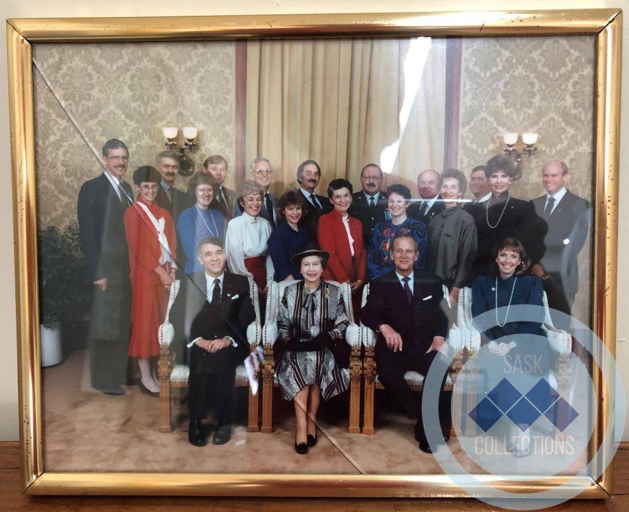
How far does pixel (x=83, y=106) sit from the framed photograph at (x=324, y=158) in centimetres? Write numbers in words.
Eleven centimetres.

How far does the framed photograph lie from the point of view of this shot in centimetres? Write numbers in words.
Twenty-seven centimetres.

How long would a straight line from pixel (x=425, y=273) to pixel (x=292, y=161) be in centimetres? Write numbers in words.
Eight centimetres.

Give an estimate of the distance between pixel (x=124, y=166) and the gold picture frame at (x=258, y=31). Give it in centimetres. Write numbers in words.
Nine centimetres.

